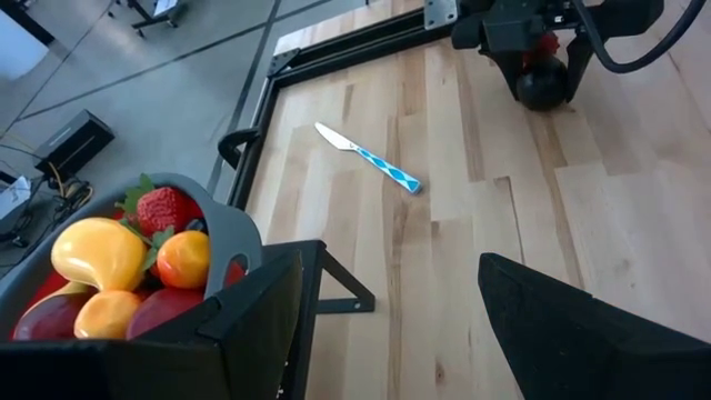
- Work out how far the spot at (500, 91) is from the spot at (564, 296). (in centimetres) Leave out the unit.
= 43.3
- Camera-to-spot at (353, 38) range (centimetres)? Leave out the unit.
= 63.4
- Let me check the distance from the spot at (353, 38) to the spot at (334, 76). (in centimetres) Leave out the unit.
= 8.2
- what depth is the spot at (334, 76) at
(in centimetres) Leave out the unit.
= 61.7
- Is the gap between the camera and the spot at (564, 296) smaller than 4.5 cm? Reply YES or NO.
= NO.
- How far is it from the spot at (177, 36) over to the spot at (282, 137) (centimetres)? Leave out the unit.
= 363.6
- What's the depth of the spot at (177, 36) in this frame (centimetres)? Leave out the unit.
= 345.6
